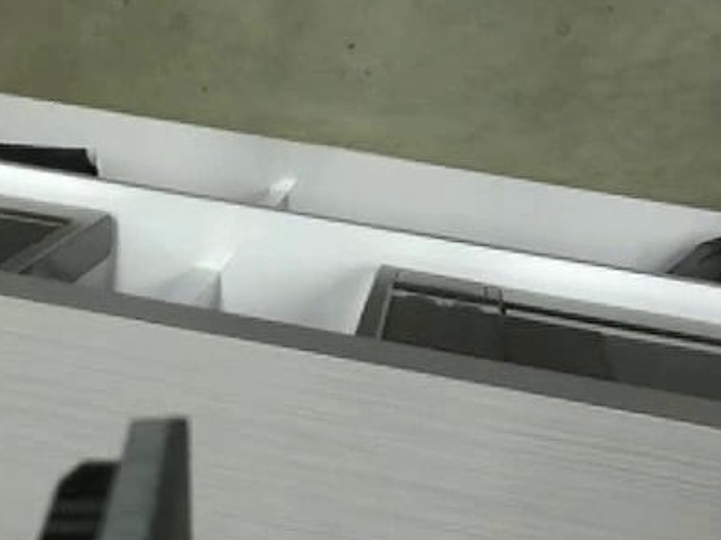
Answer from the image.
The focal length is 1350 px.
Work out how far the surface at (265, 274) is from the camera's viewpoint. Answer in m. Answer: 1.022
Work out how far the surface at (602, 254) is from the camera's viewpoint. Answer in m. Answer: 1.388
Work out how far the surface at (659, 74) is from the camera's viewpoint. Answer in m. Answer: 1.508
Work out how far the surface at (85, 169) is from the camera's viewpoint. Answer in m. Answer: 1.365
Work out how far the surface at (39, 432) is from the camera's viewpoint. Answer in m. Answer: 0.597
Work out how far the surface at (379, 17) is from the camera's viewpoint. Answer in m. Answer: 1.549
